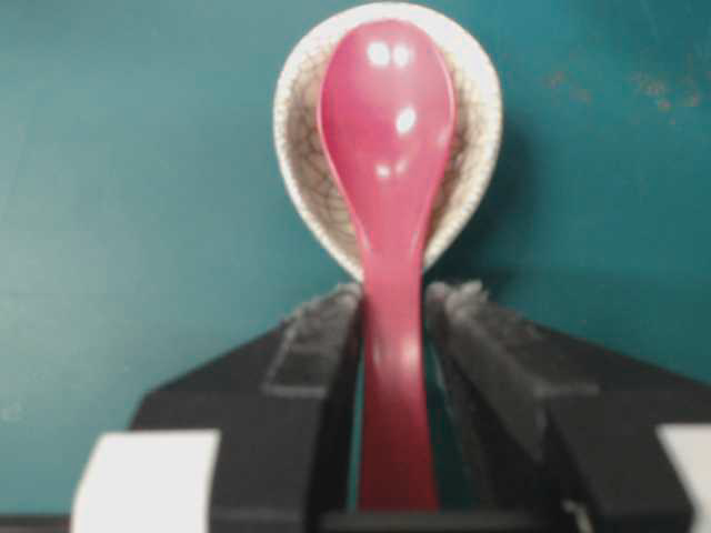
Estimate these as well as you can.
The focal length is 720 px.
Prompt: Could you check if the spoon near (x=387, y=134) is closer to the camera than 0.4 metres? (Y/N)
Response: Y

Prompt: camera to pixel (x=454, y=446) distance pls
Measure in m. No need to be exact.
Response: 0.18 metres

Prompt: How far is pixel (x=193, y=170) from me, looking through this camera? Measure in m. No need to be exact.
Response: 0.22 metres

